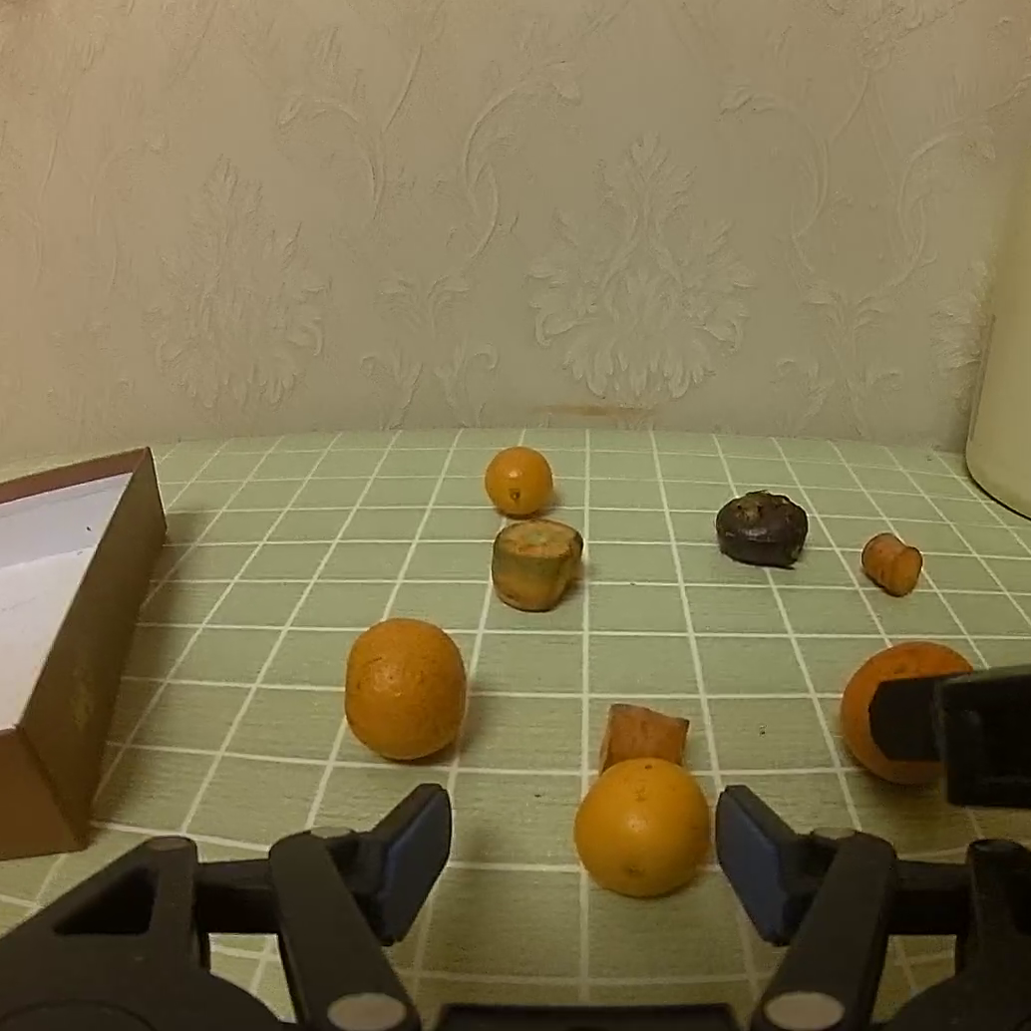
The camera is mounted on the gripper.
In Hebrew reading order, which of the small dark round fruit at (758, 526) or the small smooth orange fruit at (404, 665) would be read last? the small smooth orange fruit
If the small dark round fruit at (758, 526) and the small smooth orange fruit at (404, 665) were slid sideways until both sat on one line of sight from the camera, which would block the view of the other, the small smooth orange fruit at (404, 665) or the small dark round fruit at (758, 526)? the small smooth orange fruit
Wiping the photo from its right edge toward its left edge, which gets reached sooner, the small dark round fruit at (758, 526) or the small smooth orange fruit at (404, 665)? the small dark round fruit
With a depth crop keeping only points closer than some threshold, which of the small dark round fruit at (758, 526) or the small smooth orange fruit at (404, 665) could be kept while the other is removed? the small smooth orange fruit
